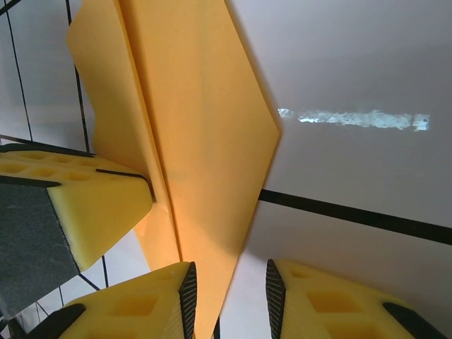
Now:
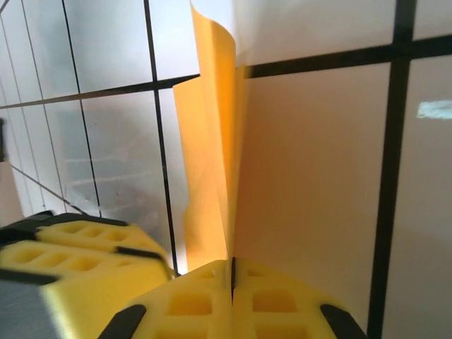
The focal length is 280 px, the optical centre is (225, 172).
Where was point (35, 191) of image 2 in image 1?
out of view
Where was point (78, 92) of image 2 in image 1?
[30, 140]
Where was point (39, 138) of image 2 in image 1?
out of view
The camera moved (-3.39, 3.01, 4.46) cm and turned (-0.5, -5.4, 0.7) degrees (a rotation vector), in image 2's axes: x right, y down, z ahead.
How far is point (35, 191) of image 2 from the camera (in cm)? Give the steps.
Same point in image 1: out of view, so can't triangulate
Estimated depth ≈ 38.8 cm
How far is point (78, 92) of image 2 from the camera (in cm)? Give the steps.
Same point in image 1: (30, 140)
Lens distortion: small
Corrected for the turn = (30, 140) rotated by (0.5, 5.4, -0.7) degrees = (66, 142)
Disparity in y = 142 - 92 = 50 px
Pixels from centre = 142 - 172 = -30 px
Depth = (focal length · move down - pixels from centre · move ahead) / disparity = (280 · 3.01 - (-30) · 4.46) / 50 = (842.8 - (-133.8)) / 50 = 976.6 / 50 = 19.5 cm
